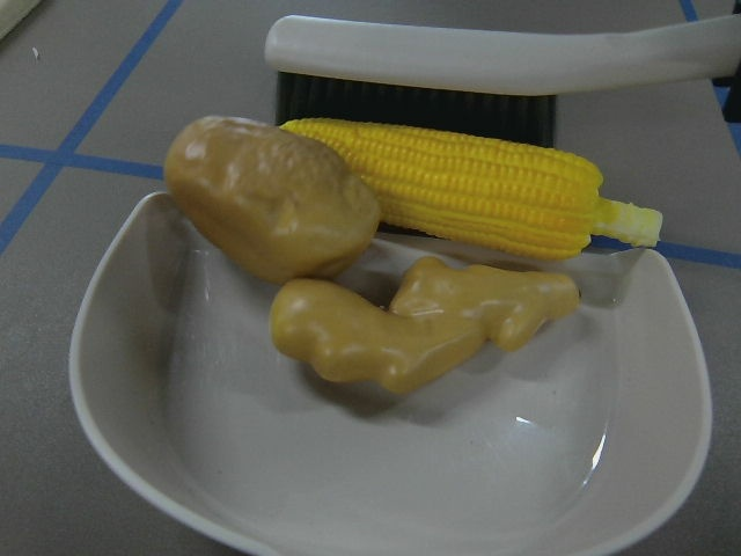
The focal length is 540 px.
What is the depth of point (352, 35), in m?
0.218
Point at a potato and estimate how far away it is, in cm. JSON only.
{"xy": [268, 197], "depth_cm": 20.2}
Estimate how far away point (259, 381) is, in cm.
22.5
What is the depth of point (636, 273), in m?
0.252
